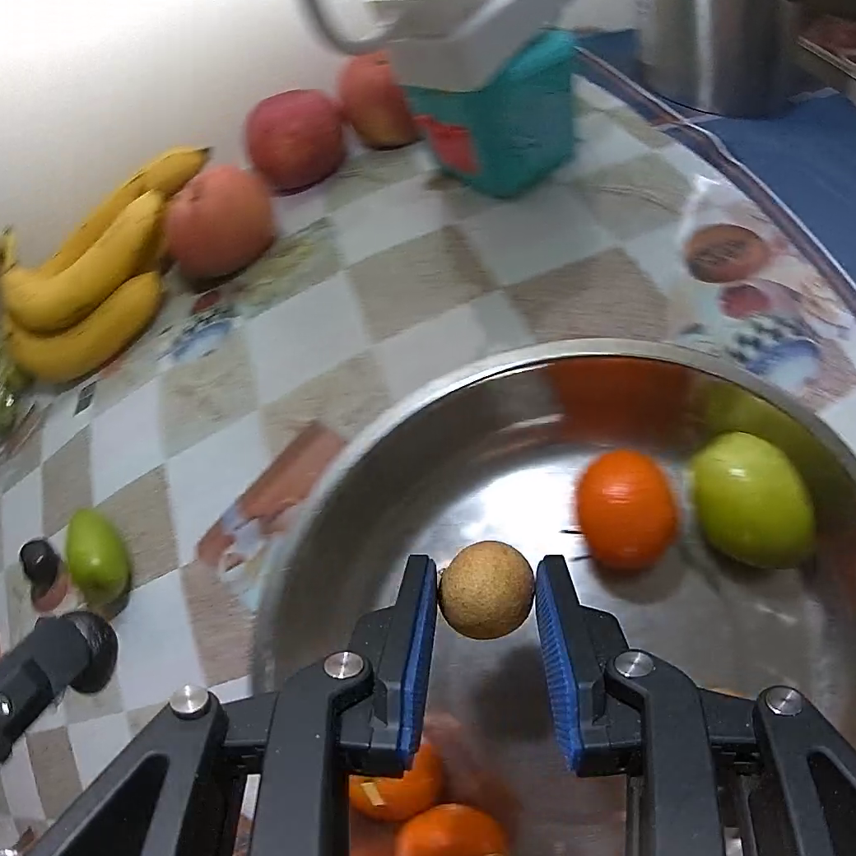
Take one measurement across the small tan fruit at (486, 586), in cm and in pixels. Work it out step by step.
Real size ≈ 2.6 cm
Endpoints: (486, 541), (486, 639)
Size in the image = 639 − 541 = 98 px
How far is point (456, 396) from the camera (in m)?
0.182
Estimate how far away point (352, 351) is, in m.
0.238
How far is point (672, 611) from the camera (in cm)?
16.7
